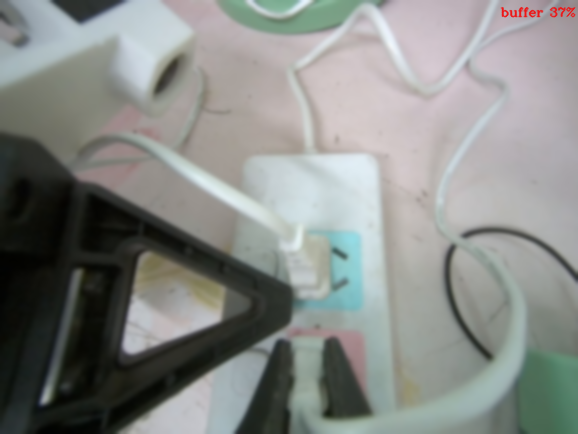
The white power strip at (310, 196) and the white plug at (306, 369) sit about 80 millimeters from each other.
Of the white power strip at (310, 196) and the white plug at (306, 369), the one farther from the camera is the white power strip.
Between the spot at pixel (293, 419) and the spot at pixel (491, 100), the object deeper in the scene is the spot at pixel (491, 100).
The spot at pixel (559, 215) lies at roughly 130 millimeters from the camera.
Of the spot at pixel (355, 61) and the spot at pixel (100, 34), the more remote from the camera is the spot at pixel (355, 61).
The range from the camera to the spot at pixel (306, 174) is 139 millimeters.
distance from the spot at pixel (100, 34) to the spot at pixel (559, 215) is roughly 228 millimeters
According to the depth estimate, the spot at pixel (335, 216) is 133 millimeters from the camera.
